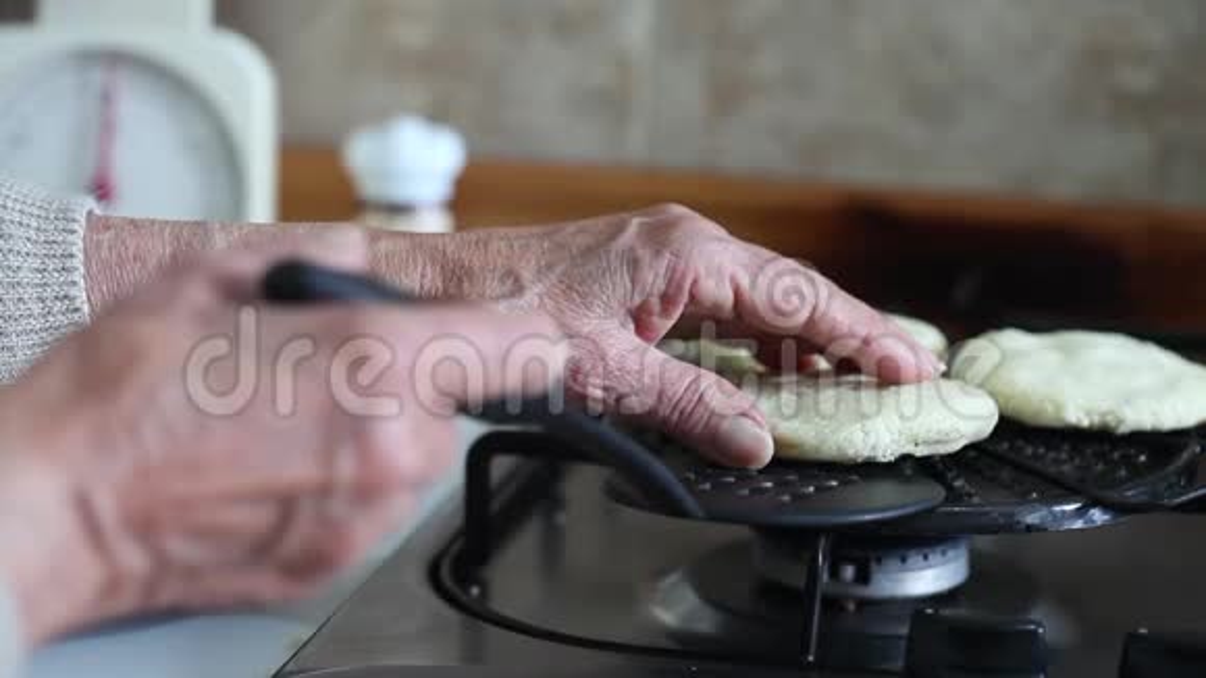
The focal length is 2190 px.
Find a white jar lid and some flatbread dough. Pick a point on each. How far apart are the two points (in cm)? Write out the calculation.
White jar lid: pixel (404, 161), depth ≈ 108.2 cm
Flatbread dough: pixel (870, 416), depth ≈ 72.4 cm
Offset in the image plane ≈ 21.9 cm
Depth offset = 108.2 − 72.4 = 35.8 cm
Distance = √(offset in the image plane² + depth offset²) = √(21.9² + 35.8²) = 42.0 cm
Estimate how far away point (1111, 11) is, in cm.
111.4
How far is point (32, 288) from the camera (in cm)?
72.5
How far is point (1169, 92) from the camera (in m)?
1.12
